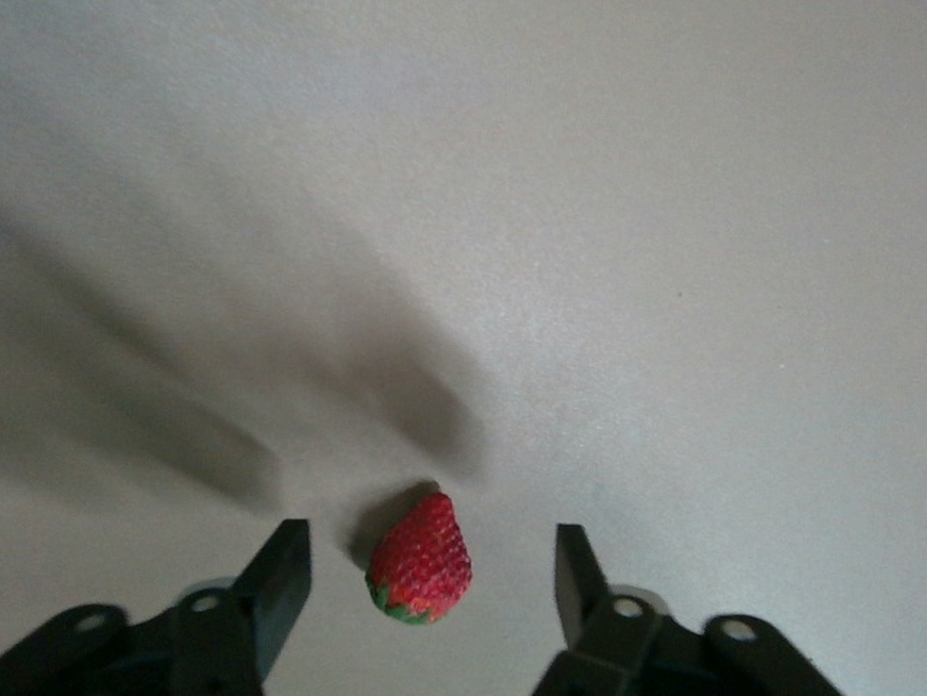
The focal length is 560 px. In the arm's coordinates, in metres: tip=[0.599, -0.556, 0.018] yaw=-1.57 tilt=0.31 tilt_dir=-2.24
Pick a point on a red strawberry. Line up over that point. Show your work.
Red strawberry: at (420, 573)
Where the gripper would land: (430, 558)
Gap right in the image ≈ -0.003 m
Gap up in the image ≈ -0.004 m
Image right, in the arm's axes = (cos(yaw), sin(yaw)) = (cos(-1.57), sin(-1.57)) = (0.001, -1.000)
Image up, in the arm's axes = (-sin(yaw), cos(yaw)) = (1.000, 0.001)
Move = gap right × image right + gap up × image up = -0.003 × (0.001, -1.000) + (-0.004) × (1.000, 0.001) = (-0.004, 0.003) m
New position = tip + move = (0.599, -0.556) + (-0.004, 0.003) = (0.595, -0.553) m
Distance to move = √((-0.004)² + 0.003²) = 0.005 m
Lined up before the move (within 0.02 m)? 0.005 < 0.02, so yes
